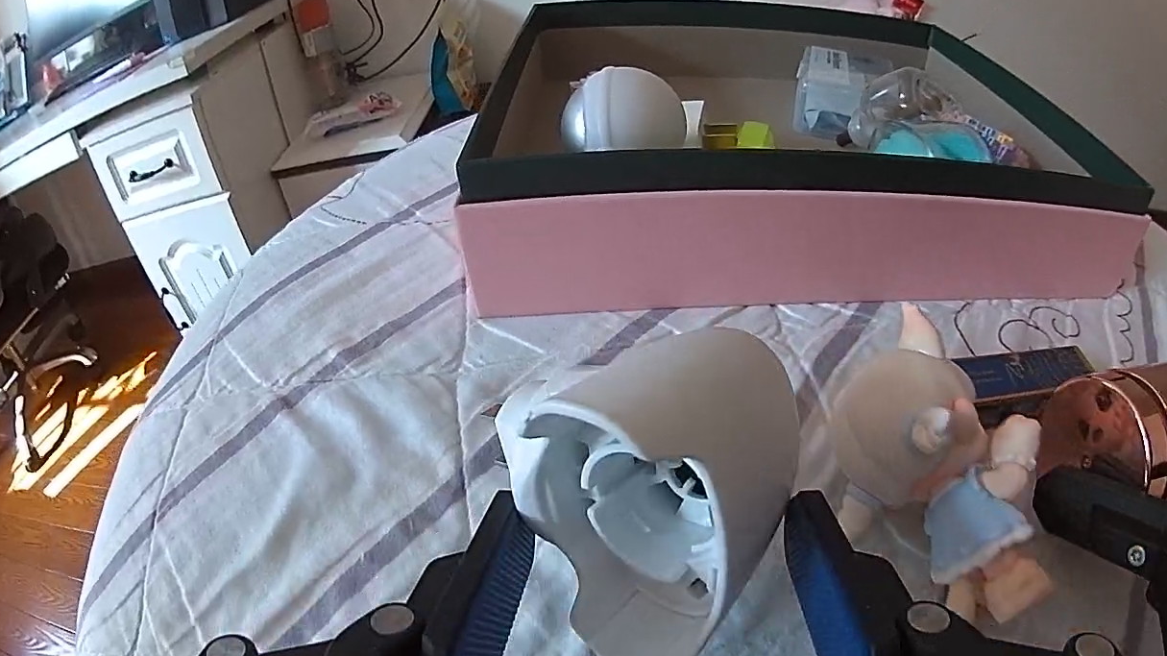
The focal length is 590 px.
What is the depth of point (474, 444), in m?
0.161
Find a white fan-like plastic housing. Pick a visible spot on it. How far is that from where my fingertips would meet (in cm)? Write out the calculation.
Where the fingertips would meet: pixel (652, 505), depth ≈ 13.1 cm
White fan-like plastic housing: pixel (659, 489), depth ≈ 10.8 cm
Forward = object depth − fingertip depth = 10.8 − 13.1 = -2.3 cm
Right of the fingertips ≈ 0.1 cm
Down from the fingertips ≈ -0.9 cm
Straight-line distance = √(forward² + right² + down²) = √((-2.3)² + 0.1² + (-0.9)²) = 2.5 cm
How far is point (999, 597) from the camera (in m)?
0.106
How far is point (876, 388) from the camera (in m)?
0.133
